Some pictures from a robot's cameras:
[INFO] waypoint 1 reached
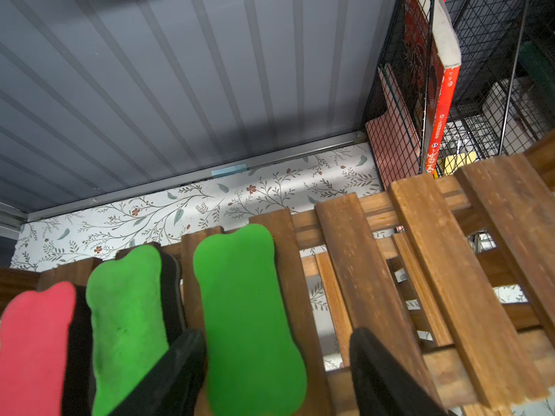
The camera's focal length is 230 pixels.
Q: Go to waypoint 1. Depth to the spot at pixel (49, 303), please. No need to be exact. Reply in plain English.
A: The distance from the camera to the spot at pixel (49, 303) comes out to 11 cm.
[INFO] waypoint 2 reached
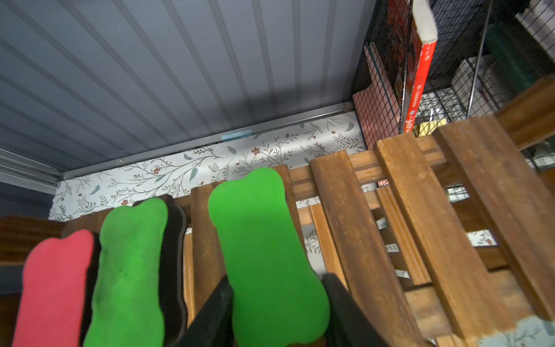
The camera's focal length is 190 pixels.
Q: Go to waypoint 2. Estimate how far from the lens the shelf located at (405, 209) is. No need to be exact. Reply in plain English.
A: From where the picture was taken, the shelf located at (405, 209) is about 11 cm away.
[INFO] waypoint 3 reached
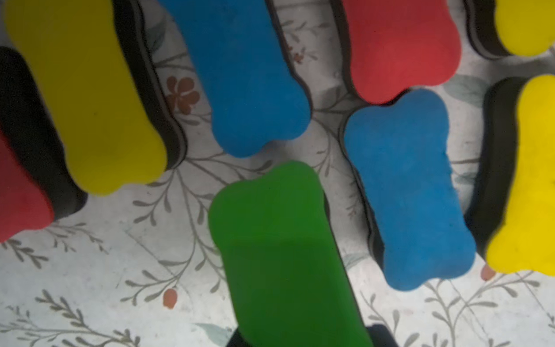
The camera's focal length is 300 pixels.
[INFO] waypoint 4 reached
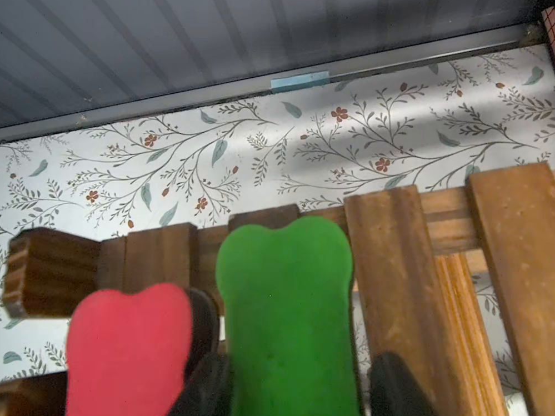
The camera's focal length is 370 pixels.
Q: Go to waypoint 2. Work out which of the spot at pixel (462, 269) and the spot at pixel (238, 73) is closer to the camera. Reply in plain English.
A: Of the spot at pixel (462, 269) and the spot at pixel (238, 73), the lower depth value goes to the spot at pixel (462, 269).
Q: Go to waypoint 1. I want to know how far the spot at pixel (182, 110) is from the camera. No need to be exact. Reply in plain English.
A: From the lens, the spot at pixel (182, 110) is about 37 cm away.
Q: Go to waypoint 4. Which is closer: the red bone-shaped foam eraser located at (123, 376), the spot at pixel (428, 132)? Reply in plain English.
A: Looking at the red bone-shaped foam eraser located at (123, 376) and the spot at pixel (428, 132), the camera sits closer to the red bone-shaped foam eraser located at (123, 376).
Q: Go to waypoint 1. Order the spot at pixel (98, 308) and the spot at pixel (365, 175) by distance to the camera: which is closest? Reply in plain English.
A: In the depth comparison of the spot at pixel (98, 308) and the spot at pixel (365, 175), the closer one is the spot at pixel (98, 308).
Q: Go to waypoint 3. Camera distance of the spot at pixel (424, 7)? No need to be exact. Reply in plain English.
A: By my estimate, the spot at pixel (424, 7) is 9 cm from the camera.
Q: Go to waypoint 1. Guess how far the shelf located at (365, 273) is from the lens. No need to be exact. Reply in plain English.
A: The z-distance from the camera to the shelf located at (365, 273) is 12 cm.
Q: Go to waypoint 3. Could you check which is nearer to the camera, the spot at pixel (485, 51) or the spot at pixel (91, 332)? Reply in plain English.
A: Measured from the camera, the closer of the spot at pixel (485, 51) and the spot at pixel (91, 332) is the spot at pixel (485, 51).
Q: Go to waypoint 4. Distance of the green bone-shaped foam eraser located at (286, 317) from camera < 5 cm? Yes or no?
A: no
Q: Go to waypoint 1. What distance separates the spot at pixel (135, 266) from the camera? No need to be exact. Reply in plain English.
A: The spot at pixel (135, 266) appears at a camera distance of 11 cm.
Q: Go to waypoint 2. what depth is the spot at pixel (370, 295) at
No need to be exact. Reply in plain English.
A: The depth of the spot at pixel (370, 295) is 10 cm.
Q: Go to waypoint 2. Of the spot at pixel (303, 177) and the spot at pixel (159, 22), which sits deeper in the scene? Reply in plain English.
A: Between the spot at pixel (303, 177) and the spot at pixel (159, 22), the more distant from the lens is the spot at pixel (159, 22).
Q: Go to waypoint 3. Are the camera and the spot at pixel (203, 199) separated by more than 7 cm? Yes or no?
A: yes
